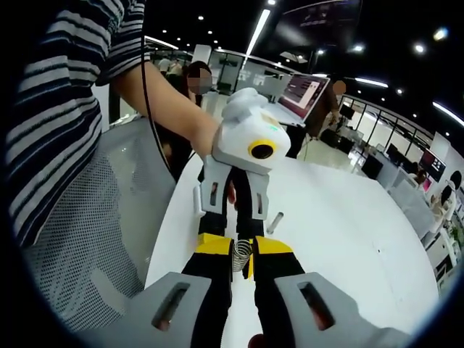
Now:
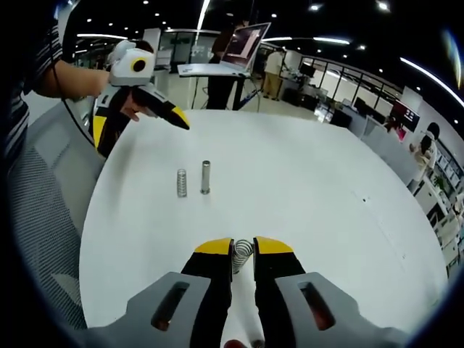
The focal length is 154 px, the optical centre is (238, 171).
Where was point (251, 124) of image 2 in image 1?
[301, 173]
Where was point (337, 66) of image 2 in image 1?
[375, 108]
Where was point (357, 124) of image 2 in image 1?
[387, 171]
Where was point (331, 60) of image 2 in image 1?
[370, 102]
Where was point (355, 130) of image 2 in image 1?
[384, 179]
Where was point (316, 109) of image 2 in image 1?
[350, 152]
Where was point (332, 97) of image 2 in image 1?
[367, 141]
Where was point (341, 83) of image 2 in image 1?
[377, 127]
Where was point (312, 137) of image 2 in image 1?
[348, 191]
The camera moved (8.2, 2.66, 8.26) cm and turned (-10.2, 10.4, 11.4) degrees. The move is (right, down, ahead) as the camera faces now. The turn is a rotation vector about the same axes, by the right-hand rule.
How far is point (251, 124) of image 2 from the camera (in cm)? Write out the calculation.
In image 1: (301, 173)
Lens distortion: too large to triangulate
Depth ≈ 49.8 cm
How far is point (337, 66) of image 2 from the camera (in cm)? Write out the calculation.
In image 1: (375, 108)
Lens distortion: too large to triangulate
Depth ≈ 377.3 cm
